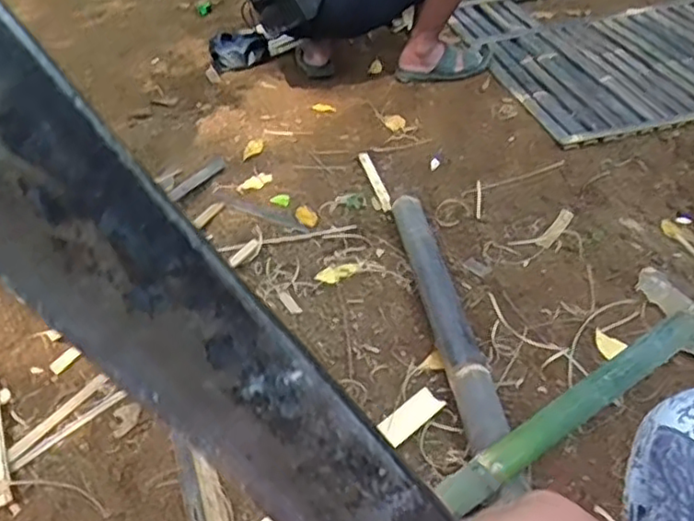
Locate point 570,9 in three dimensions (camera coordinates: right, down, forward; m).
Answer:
(0.799, -0.897, 2.423)

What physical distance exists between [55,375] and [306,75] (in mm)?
1299

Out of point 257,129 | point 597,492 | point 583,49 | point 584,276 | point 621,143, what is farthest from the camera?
point 583,49

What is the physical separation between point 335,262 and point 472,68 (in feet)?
3.13

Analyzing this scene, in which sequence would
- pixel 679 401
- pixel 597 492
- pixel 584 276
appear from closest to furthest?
pixel 679 401 < pixel 597 492 < pixel 584 276

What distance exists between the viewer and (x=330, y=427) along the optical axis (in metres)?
0.15

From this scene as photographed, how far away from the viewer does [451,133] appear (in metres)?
1.72

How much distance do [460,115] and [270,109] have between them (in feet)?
1.82

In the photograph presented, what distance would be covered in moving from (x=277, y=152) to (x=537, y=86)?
749 mm

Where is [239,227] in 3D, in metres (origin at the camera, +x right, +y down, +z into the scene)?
(-0.219, -0.067, 1.383)

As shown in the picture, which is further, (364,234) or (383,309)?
(364,234)

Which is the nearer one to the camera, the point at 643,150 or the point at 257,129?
the point at 643,150

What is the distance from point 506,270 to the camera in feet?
4.16

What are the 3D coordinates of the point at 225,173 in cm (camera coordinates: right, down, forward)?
(-28.5, -20.5, 159.5)

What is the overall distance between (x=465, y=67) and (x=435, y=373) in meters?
1.19

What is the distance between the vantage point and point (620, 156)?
1.54m

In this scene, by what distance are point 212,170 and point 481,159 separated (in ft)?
2.10

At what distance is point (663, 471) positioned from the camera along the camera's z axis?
431 millimetres

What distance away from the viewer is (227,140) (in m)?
1.79

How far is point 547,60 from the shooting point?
201.8 centimetres

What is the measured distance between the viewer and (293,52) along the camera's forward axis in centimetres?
226.7

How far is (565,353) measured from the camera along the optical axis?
1093mm

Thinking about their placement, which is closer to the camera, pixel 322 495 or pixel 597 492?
pixel 322 495
